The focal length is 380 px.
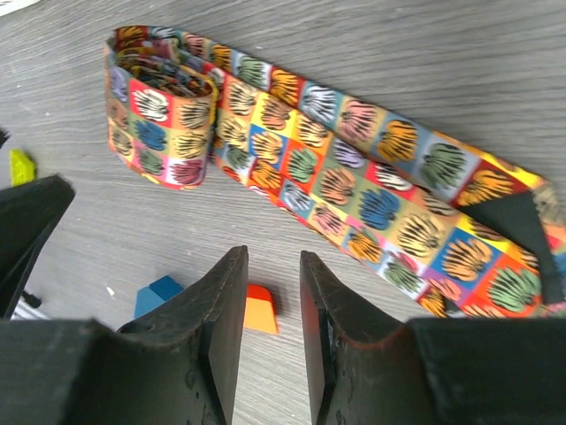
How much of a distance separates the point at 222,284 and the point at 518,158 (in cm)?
12.1

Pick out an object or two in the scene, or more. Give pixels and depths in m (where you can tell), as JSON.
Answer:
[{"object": "loose roll", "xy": [158, 106], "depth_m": 0.188}, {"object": "tie", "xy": [363, 177]}]

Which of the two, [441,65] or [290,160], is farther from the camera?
[290,160]

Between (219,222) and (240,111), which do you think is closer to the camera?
(240,111)

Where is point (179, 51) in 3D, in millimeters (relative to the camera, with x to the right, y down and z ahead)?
(-61, -95, 225)

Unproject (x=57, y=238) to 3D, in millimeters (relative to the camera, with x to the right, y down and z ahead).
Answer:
(-270, 31, 450)

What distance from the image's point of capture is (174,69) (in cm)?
22.3

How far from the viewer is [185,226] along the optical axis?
288 millimetres

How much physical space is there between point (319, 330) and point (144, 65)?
0.637 feet

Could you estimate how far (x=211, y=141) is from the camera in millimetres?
231

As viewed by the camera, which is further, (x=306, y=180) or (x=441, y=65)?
(x=306, y=180)

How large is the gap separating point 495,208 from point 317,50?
0.104 meters

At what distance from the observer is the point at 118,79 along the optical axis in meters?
0.191

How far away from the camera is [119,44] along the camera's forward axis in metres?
0.210

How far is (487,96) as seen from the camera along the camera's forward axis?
0.476ft

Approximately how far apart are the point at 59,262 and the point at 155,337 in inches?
18.93

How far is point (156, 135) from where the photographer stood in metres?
0.200

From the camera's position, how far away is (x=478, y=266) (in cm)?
15.8
